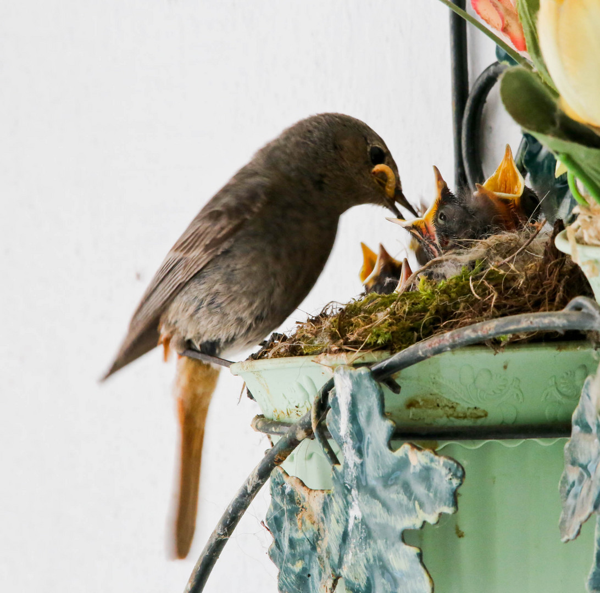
In the real world, the longest dimension of the adult bird near 253,263 is about 5.4 inches.
Seen from the camera, the adult bird near 253,263 lies at a depth of 11.9 inches.
